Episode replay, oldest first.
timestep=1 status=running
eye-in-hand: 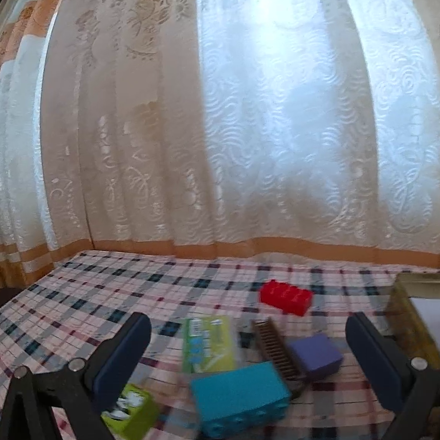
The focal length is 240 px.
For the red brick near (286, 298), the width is 3.6 cm.
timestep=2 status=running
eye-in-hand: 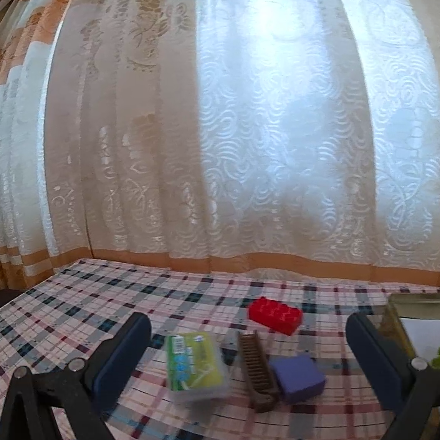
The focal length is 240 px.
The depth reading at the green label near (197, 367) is 17.8 cm.
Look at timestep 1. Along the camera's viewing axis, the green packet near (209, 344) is 19.2 cm out.
